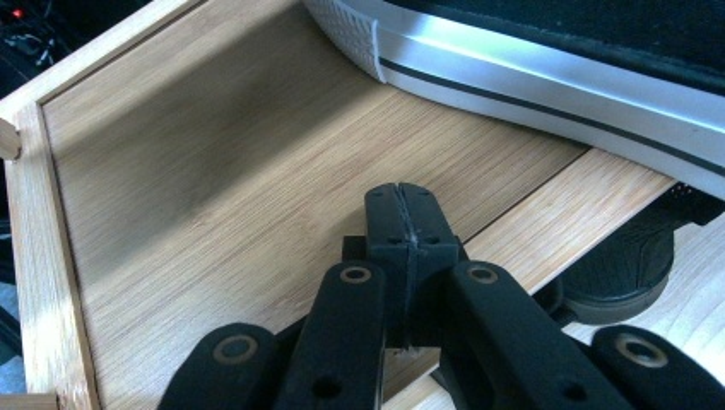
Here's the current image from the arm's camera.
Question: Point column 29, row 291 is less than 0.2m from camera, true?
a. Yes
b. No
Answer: a

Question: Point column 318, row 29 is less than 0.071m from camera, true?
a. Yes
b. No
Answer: b

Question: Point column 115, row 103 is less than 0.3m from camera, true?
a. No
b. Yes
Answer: b

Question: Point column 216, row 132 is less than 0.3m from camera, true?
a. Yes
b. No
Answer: a

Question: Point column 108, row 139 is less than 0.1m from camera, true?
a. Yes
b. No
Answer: b

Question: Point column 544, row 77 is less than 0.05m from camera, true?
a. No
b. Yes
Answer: a

